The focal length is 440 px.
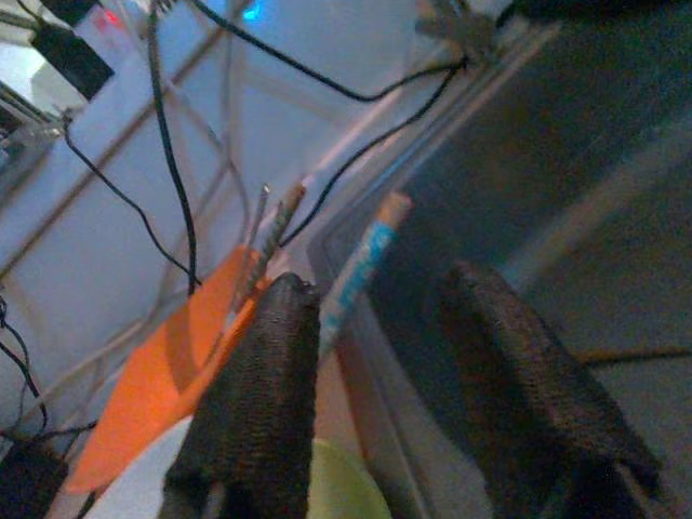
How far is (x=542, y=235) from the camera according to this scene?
1.386 ft

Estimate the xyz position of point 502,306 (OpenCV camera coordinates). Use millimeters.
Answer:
(27, 8, 77)

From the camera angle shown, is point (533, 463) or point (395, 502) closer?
point (533, 463)

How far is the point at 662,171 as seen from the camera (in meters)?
0.403

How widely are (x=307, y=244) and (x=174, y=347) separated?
0.497ft

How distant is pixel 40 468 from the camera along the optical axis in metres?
0.472

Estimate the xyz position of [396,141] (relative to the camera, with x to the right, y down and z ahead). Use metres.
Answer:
(0.048, -0.125, 0.443)

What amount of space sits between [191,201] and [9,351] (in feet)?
0.869

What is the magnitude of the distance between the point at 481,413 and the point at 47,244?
0.488 m

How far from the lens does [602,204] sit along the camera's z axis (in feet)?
1.374

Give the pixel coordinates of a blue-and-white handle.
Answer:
(362,263)

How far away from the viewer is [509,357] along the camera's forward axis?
69mm

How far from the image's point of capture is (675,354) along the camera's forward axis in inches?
11.70

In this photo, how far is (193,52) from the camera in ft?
1.266

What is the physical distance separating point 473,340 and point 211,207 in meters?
0.411

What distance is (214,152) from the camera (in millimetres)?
426

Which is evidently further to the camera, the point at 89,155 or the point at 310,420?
the point at 89,155
